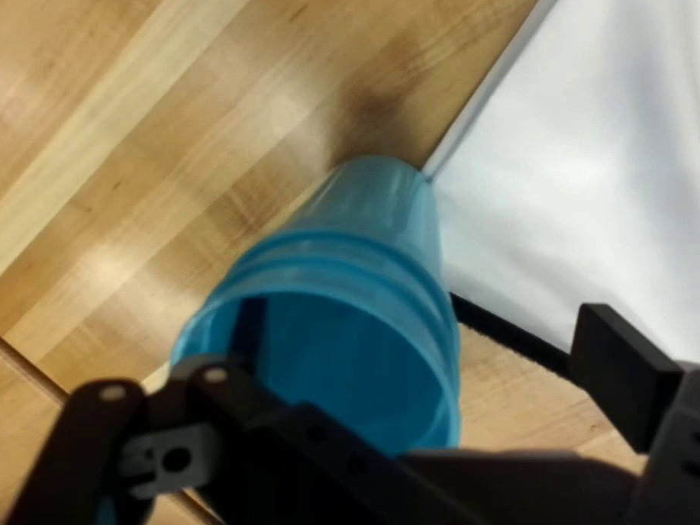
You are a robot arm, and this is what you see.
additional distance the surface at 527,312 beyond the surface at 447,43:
0.047 m.
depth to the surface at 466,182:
0.256 m.
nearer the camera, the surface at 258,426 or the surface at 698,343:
The surface at 258,426.
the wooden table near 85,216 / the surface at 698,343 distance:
0.316 m.
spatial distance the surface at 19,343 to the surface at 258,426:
0.313 m.
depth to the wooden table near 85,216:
0.292 m.
